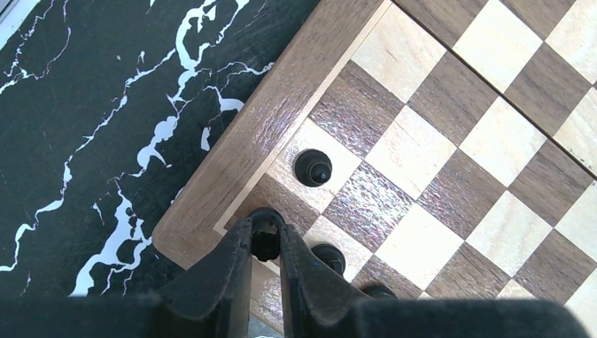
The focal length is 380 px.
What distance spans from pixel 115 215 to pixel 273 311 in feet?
0.29

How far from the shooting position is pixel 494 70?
0.17m

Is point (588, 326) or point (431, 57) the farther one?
point (588, 326)

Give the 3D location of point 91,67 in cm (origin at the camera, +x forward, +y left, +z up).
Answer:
(17.2, 9.6, 4.7)

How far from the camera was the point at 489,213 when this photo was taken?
17.7cm

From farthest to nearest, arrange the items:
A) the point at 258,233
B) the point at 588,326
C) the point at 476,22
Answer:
the point at 588,326, the point at 476,22, the point at 258,233

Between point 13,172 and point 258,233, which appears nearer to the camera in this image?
point 258,233

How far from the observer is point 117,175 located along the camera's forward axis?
0.18 meters

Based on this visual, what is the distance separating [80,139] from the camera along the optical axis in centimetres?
17.4

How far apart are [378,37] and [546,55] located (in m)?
0.07

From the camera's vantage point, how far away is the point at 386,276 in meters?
0.17

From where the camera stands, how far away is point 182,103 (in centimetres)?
17.9

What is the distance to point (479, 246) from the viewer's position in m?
0.18

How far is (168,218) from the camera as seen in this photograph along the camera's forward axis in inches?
6.29

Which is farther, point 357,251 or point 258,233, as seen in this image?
point 357,251

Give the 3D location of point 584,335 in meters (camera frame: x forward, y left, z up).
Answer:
(0.034, -0.024, -0.014)

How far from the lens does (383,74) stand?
0.540 ft

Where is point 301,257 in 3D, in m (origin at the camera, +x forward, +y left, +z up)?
(0.104, -0.001, -0.024)

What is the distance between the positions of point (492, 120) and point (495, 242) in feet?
0.18

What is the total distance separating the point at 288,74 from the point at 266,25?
38 mm

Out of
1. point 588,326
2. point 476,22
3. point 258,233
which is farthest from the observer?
point 588,326

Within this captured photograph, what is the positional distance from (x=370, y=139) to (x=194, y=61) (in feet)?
0.29

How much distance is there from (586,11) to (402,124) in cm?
9.3
